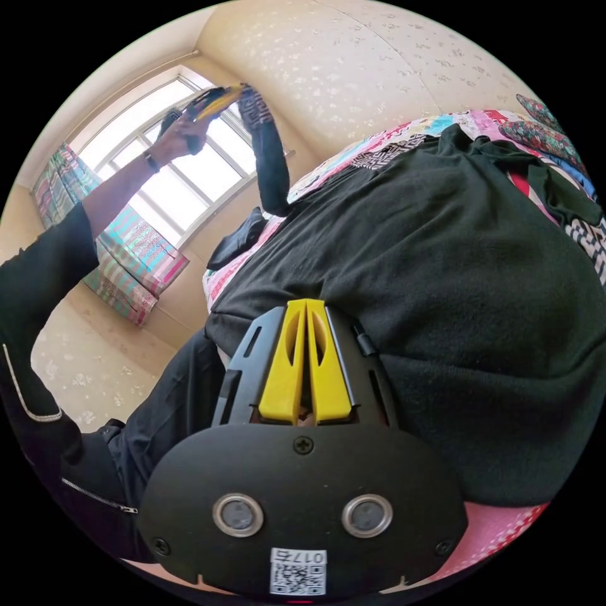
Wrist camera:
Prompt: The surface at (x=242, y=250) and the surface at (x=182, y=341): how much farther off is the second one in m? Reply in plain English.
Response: About 0.82 m.

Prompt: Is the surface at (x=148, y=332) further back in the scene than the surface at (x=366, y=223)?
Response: Yep

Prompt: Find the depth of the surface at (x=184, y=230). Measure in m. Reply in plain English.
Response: Around 1.39 m.

